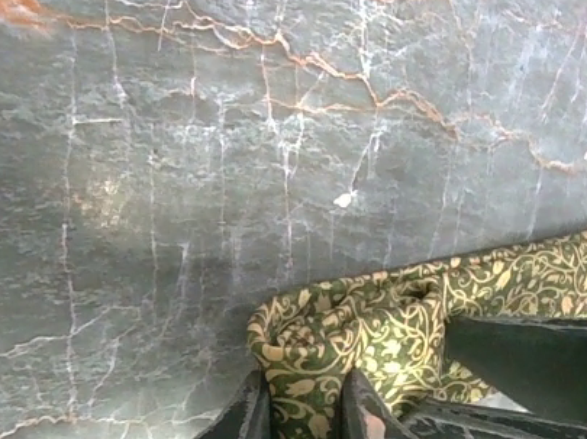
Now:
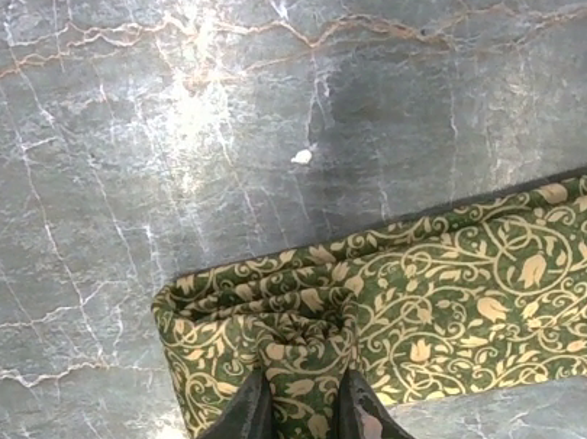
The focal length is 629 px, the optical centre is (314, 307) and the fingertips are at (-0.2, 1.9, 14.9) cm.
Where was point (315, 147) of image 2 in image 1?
[355, 193]
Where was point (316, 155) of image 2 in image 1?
[354, 201]
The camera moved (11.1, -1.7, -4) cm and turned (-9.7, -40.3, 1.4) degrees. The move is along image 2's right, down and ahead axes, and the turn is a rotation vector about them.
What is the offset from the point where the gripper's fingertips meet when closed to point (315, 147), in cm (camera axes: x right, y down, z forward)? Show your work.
Same point in image 1: (355, 193)
Lens distortion: small
Without the rotation = (355, 193) rotated by (9.7, 40.3, -1.4) degrees = (939, -7)
Disparity in x = 939 − 315 = 624 px
Pixels from centre = 939 − 314 = 625 px
Depth = (focal length × move right − pixels from centre × move ahead) / disparity = (629 × 11.1 − 625 × (-4)) / 624 = (6981.9 − (-2500)) / 624 = 9481.9 / 624 = 15.2 cm
Right of the camera = (x − centre x) × depth / focal length = (315 − 314) × 15.2 / 629 = 0.0 cm
Down from the camera = (y − centre y) × depth / focal length = (147 − 307) × 15.2 / 629 = -3.9 cm
Offset = (right, down, depth) − fingertips = (0.0, -3.9, 15.2) − (-0.2, 1.9, 14.9) = (0.2, -5.8, 0.3) cm
Between the fingers? no
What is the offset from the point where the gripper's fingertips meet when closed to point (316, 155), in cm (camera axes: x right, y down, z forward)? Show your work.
Same point in image 1: (354, 201)
Lens distortion: small
Without the rotation = (354, 201) rotated by (9.7, 40.3, -1.4) degrees = (936, 6)
Disparity in x = 936 − 316 = 620 px
Pixels from centre = 936 − 314 = 622 px
Depth = (focal length × move right − pixels from centre × move ahead) / disparity = (629 × 11.1 − 622 × (-4)) / 620 = (6981.9 − (-2488)) / 620 = 9469.9 / 620 = 15.3 cm
Right of the camera = (x − centre x) × depth / focal length = (316 − 314) × 15.3 / 629 = 0.0 cm
Down from the camera = (y − centre y) × depth / focal length = (155 − 307) × 15.3 / 629 = -3.7 cm
Offset = (right, down, depth) − fingertips = (0.0, -3.7, 15.3) − (-0.2, 1.9, 14.9) = (0.2, -5.6, 0.4) cm
Between the fingers? no
